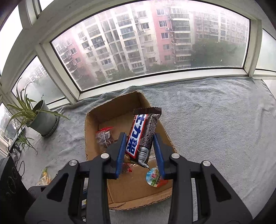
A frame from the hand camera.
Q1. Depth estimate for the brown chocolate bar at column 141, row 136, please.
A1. 0.109 m

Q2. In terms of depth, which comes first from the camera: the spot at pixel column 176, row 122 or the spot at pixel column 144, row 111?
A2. The spot at pixel column 144, row 111

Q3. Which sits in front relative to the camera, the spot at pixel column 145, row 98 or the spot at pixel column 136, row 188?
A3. The spot at pixel column 136, row 188

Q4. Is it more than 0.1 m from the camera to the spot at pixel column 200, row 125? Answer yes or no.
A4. Yes

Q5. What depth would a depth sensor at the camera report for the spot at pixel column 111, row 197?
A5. 0.171 m

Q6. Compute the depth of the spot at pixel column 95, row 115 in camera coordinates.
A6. 0.293 m

